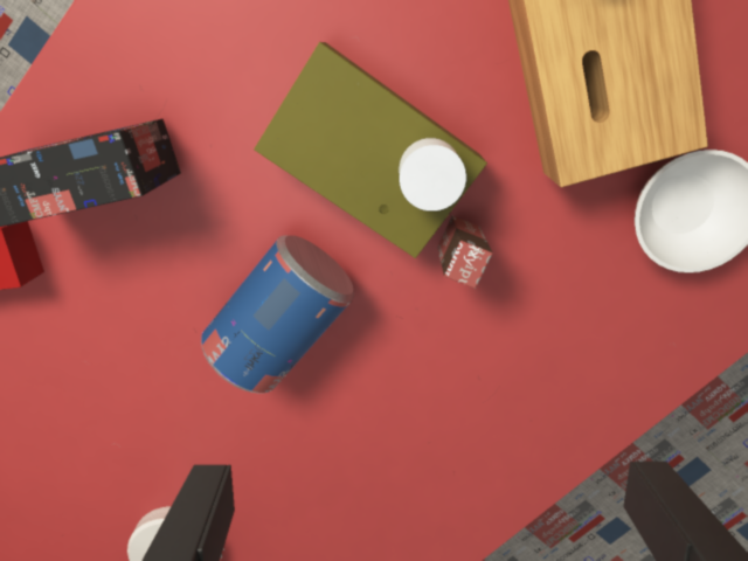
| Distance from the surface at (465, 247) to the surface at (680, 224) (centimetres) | 19 |
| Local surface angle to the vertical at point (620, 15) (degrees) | 90 |
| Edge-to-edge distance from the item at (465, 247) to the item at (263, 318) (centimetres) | 7 |
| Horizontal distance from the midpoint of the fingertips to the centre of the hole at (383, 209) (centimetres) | 3 |
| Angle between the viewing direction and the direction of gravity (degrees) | 20 |
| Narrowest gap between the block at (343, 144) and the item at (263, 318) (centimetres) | 4 |
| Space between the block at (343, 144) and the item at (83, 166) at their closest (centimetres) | 7 |
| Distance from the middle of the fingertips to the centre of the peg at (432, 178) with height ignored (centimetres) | 2 |
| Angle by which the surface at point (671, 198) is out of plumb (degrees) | 90 |
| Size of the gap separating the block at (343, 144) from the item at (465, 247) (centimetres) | 1 |
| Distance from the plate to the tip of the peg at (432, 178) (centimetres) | 3 |
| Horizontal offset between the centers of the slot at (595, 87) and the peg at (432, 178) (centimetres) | 12 |
